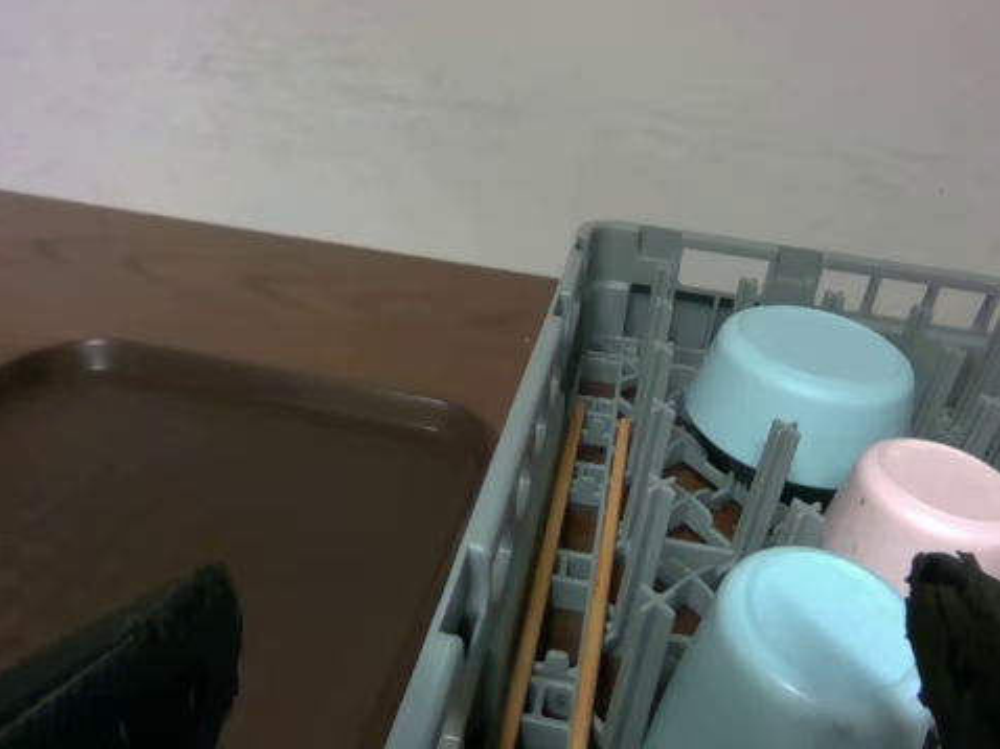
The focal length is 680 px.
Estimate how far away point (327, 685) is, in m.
0.258
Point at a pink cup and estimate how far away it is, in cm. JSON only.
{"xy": [925, 501], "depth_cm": 22.4}
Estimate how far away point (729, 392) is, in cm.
33.6
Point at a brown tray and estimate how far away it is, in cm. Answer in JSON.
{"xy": [130, 463], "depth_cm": 35.2}
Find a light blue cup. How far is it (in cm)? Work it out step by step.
Location: (804, 369)
Endpoints: (706, 357), (905, 432)
Size in pixels = √((905 - 706)² + (432 - 357)²) = 213 px
Physical size ≈ 10.0 cm
Distance = focal length · physical size / size in pixels = 680 · 10.0 / 213 = 31.9 cm
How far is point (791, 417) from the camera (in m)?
0.316
